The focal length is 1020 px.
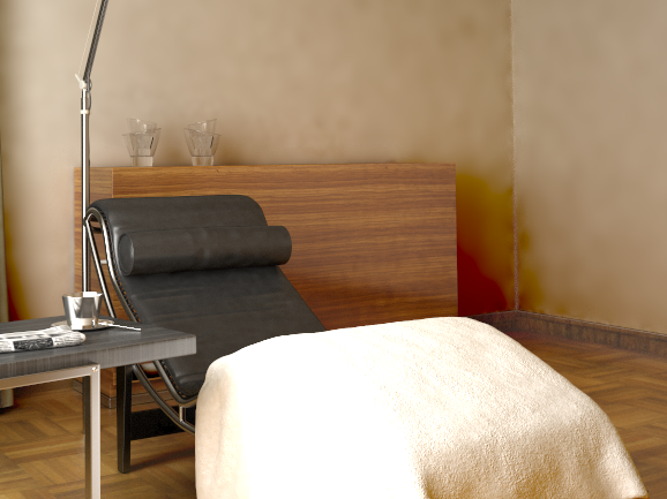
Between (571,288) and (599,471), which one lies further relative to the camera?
(571,288)

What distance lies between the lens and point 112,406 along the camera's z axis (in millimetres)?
3875

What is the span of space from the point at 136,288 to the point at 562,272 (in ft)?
9.21

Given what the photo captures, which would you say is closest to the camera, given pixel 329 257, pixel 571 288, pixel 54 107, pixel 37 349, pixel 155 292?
pixel 37 349

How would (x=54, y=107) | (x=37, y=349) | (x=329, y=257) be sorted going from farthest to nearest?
(x=329, y=257)
(x=54, y=107)
(x=37, y=349)

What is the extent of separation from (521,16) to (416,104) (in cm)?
82

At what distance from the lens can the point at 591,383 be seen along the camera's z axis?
4237 millimetres

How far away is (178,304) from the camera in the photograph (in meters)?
3.09

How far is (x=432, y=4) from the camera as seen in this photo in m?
5.14

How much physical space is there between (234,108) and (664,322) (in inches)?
86.5

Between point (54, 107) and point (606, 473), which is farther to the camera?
point (54, 107)

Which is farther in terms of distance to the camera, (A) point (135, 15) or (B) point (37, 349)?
(A) point (135, 15)

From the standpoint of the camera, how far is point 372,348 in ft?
7.64

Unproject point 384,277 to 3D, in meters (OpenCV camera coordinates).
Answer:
(0.22, 0.12, 4.52)

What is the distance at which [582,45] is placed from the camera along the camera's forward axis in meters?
5.05

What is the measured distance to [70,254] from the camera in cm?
418

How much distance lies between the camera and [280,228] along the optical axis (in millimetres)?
3364

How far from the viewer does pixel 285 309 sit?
323 centimetres

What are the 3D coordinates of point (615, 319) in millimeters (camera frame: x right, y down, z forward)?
(1360, 332, 5024)

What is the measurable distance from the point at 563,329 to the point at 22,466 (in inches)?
119

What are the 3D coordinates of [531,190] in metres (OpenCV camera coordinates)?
(1.05, -0.31, 5.42)

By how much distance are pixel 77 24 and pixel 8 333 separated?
7.09ft

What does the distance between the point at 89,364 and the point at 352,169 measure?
2.37m
